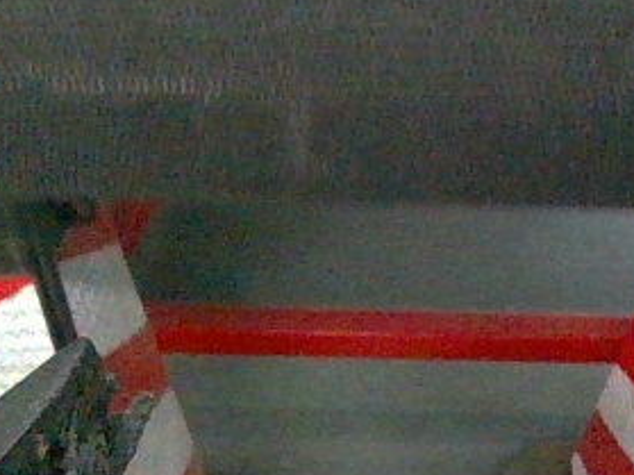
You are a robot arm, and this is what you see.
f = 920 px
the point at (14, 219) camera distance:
46 centimeters
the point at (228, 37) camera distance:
16 centimeters
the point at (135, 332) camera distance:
63 centimeters
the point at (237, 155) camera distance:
17 centimeters
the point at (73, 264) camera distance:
54 centimeters
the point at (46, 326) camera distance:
52 centimeters
